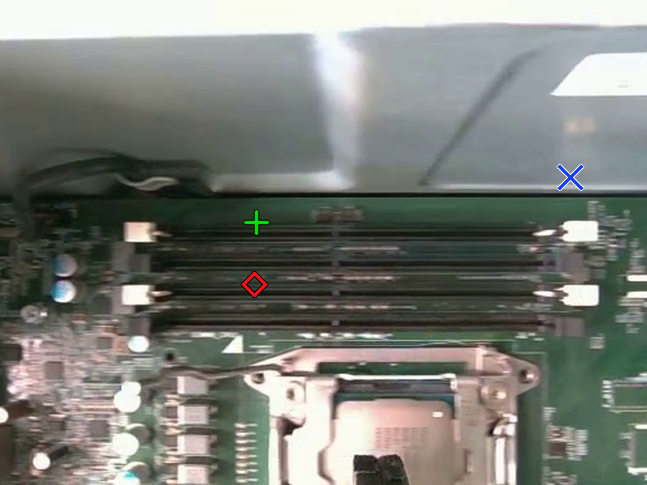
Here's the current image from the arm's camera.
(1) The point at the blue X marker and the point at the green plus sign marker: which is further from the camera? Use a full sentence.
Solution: Comparing the point at the blue X marker with the point at the green plus sign marker, the object at greater depth is the point at the green plus sign marker.
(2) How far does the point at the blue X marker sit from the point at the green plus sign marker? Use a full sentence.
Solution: Measured in 3D, the distance from the point at the green plus sign marker to the point at the blue X marker is 0.105 meters.
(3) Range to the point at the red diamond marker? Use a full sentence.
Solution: In camera coordinates, the point at the red diamond marker has a depth of 0.183 meters.
